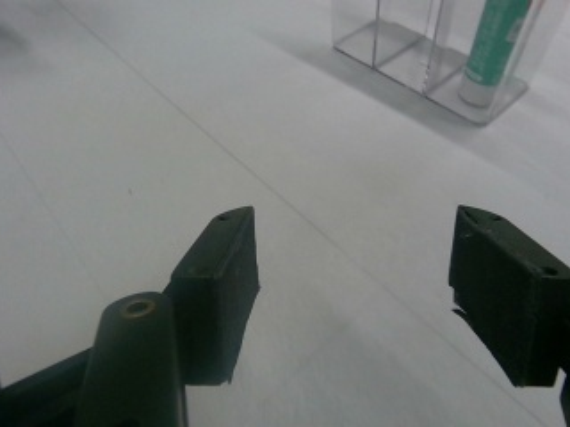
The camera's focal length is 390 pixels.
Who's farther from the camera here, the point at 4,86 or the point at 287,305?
point at 4,86
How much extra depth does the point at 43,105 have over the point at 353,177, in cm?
6
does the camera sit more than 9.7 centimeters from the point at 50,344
yes
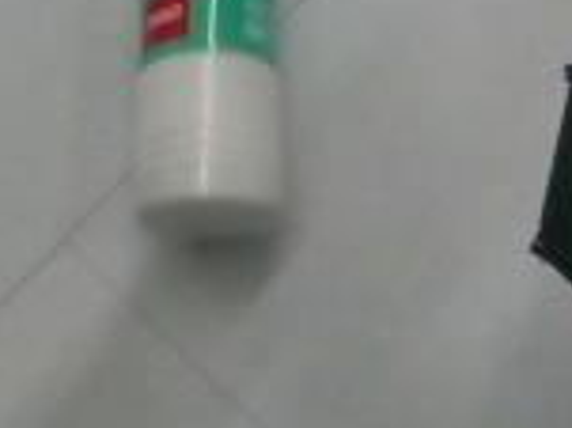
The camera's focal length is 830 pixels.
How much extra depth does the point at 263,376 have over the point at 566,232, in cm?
4
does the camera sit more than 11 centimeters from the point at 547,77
yes
